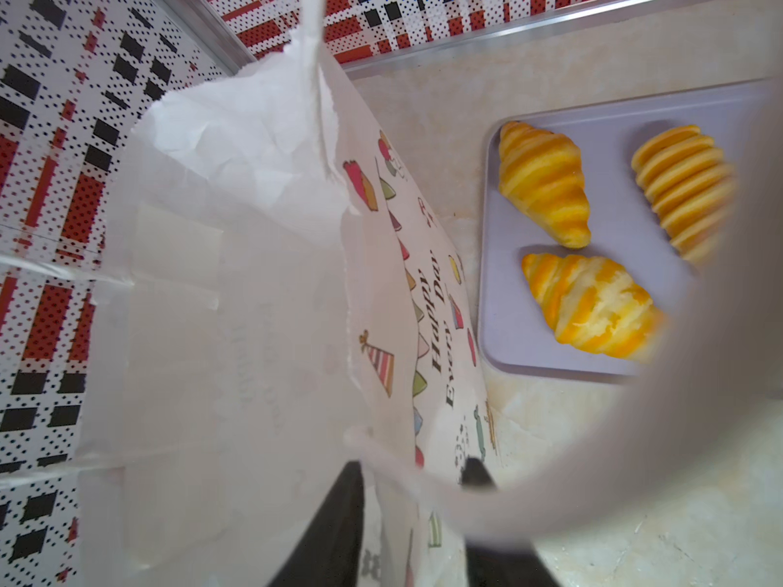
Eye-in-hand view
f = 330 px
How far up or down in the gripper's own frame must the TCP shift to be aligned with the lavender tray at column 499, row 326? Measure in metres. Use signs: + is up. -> -0.097
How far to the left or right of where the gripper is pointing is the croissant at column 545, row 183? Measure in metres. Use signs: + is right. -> +0.132
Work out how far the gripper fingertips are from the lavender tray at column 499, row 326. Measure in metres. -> 0.264
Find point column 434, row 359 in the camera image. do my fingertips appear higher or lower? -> lower
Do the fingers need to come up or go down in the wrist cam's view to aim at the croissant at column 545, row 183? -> up
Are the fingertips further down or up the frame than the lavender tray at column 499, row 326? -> down
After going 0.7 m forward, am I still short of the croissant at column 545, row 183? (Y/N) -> N
